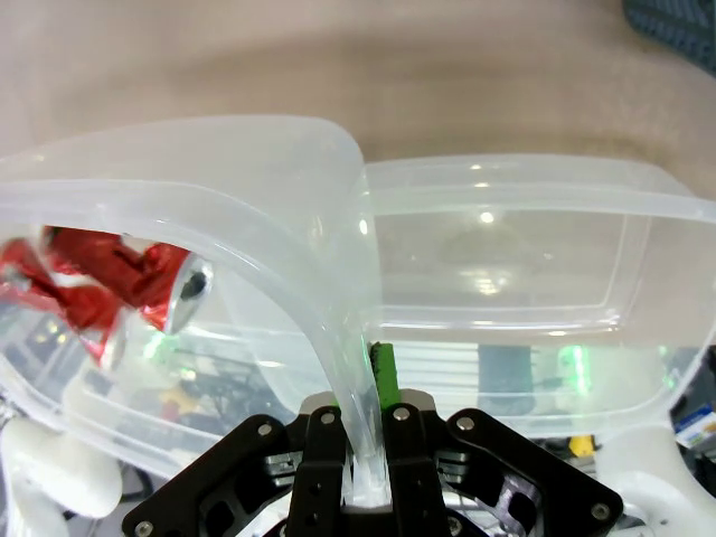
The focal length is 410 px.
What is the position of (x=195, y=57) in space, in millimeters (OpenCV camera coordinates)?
(-118, -159, 248)

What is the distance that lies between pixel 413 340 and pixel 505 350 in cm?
9.0

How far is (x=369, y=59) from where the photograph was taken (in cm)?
23.3

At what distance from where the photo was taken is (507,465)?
8.9 cm

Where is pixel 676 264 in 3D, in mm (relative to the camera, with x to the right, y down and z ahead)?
(268, -10, 269)

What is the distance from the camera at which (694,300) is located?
0.28 m

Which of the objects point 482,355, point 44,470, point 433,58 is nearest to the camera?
point 433,58

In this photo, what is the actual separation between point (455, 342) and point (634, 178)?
0.22m

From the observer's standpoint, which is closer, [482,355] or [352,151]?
[352,151]

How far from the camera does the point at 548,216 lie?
0.902ft

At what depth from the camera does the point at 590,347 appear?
348mm

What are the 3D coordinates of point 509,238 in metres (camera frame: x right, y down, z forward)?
(0.115, -0.029, 0.294)

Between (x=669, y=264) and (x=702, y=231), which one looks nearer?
(x=702, y=231)

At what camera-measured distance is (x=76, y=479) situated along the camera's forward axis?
0.45 m

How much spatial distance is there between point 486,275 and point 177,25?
30.9cm

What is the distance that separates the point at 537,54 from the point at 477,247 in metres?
0.15

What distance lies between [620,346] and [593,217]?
156 mm

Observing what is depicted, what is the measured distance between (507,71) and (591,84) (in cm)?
5.7

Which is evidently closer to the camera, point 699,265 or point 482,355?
point 699,265

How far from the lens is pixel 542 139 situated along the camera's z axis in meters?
0.24

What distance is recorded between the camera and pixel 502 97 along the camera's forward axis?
0.23 meters

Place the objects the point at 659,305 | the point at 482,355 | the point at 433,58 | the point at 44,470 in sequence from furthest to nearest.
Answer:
the point at 44,470 > the point at 482,355 > the point at 659,305 > the point at 433,58

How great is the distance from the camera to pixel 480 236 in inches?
11.76
